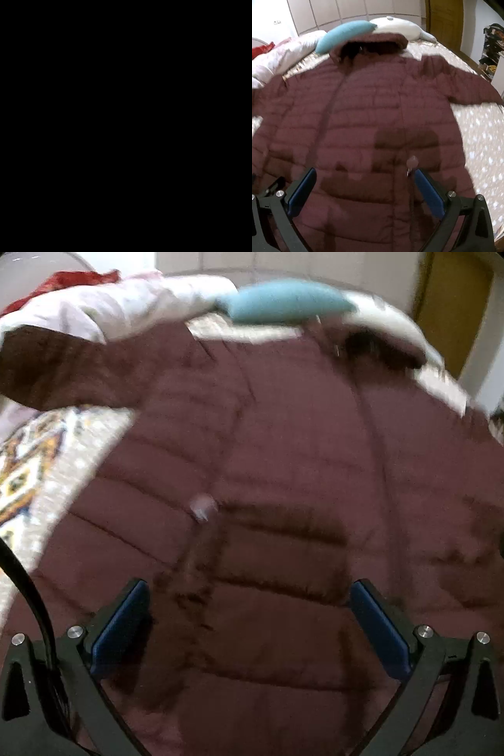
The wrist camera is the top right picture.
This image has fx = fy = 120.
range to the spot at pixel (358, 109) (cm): 21.0
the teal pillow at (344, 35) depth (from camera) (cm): 57.8
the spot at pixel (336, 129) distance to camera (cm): 18.8
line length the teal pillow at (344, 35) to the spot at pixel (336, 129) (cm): 72.2
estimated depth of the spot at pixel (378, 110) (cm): 20.5
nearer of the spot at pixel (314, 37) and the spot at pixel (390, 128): spot at pixel (390, 128)
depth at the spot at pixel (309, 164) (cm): 15.2
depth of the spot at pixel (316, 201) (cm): 11.5
